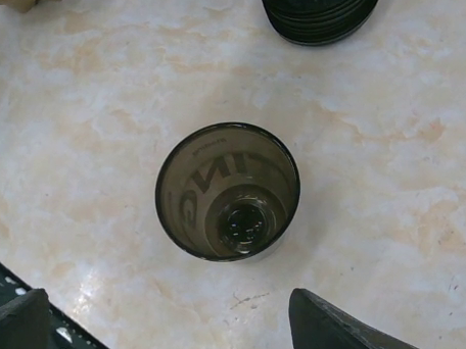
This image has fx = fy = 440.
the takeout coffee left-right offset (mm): right by 41
